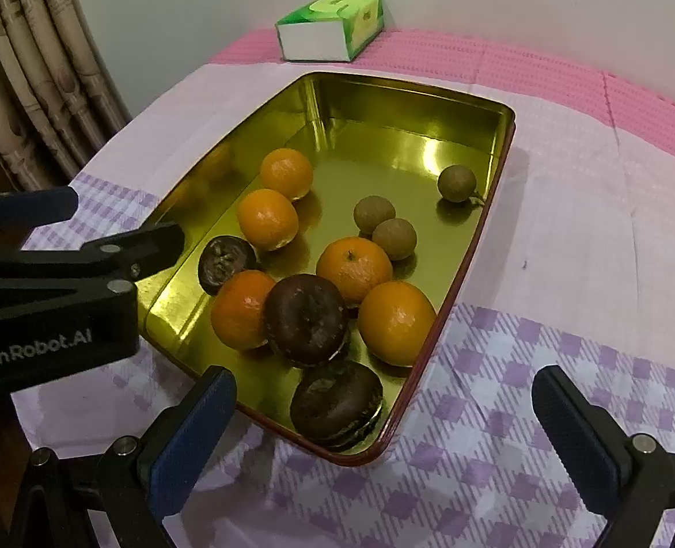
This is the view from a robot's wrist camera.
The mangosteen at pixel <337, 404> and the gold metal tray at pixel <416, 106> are 217mm apart.
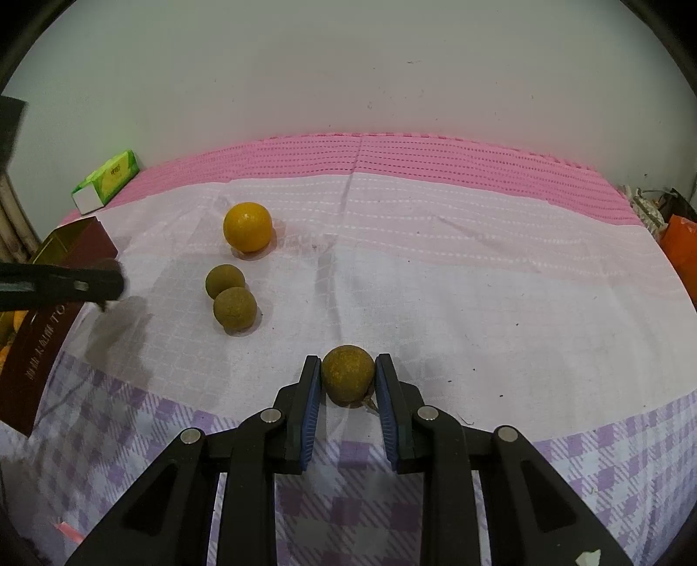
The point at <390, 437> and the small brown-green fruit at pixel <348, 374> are 34mm apart.
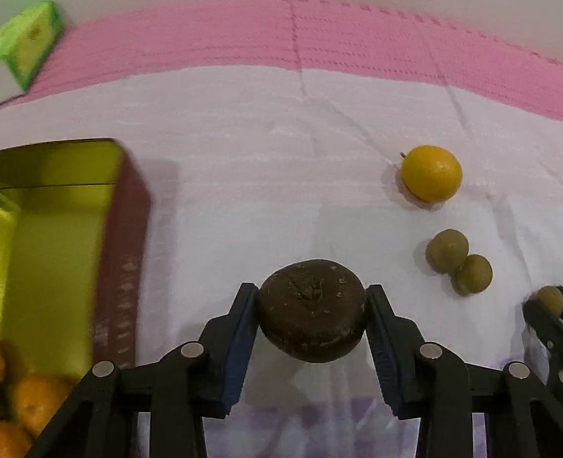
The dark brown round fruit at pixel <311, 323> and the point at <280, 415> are 77mm apart.
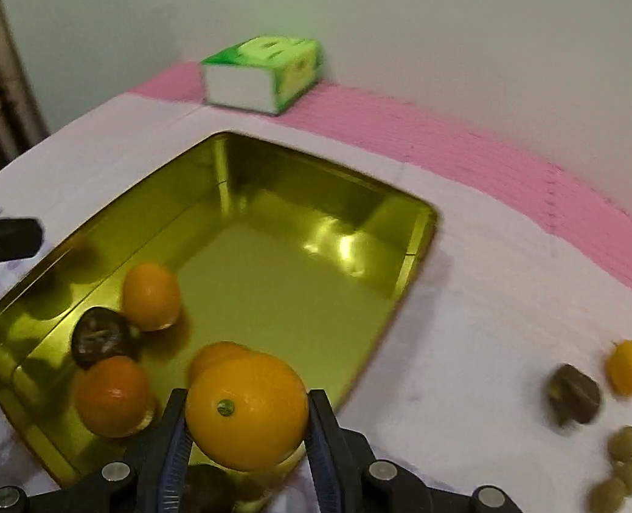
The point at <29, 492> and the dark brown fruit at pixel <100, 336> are 100mm apart.
